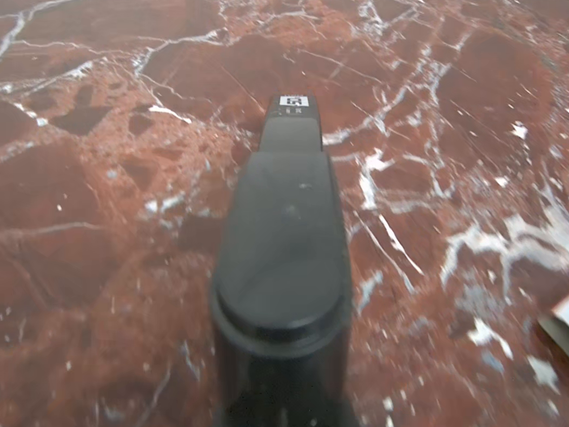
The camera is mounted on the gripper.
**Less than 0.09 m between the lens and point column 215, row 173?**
No

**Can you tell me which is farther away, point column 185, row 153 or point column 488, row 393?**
Point column 185, row 153

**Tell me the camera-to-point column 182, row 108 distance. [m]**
0.218 m

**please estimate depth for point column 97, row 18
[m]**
0.264 m

